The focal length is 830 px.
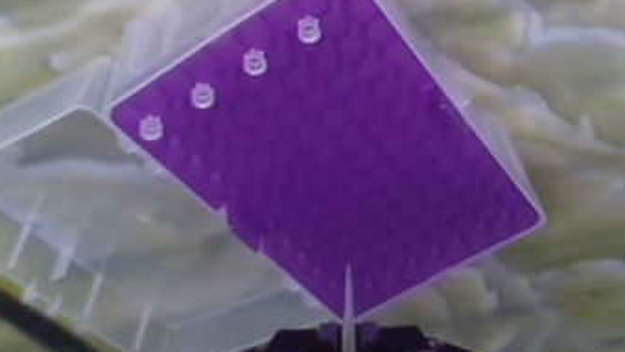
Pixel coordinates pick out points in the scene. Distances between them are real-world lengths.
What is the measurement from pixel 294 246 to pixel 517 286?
0.134 meters

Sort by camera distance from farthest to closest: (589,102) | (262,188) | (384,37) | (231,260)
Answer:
(231,260)
(589,102)
(262,188)
(384,37)

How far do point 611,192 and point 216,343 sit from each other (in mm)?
176

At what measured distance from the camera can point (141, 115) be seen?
0.754ft

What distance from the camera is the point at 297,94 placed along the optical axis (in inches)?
9.05

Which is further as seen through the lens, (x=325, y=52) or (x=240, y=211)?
(x=240, y=211)

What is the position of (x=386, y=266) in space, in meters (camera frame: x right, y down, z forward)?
(0.025, 0.030, 0.280)

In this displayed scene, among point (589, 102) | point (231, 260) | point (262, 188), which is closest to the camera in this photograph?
point (262, 188)

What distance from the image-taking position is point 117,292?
34.2 cm

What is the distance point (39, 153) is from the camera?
294 mm

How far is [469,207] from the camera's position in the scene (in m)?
0.265

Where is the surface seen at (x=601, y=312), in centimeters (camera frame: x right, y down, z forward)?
(13.1, 6.2, 37.8)

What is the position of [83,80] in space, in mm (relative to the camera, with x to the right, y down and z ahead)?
(-72, -30, 266)

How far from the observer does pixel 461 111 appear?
24.0 centimetres

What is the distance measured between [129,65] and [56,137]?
0.065 m

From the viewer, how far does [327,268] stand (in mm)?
279

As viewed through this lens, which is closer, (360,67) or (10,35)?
(360,67)

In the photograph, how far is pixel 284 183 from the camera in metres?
0.252

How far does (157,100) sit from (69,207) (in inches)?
3.96

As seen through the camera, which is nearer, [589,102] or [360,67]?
[360,67]

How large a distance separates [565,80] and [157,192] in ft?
0.500

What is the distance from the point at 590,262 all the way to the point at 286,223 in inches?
6.20

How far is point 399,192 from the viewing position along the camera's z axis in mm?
258
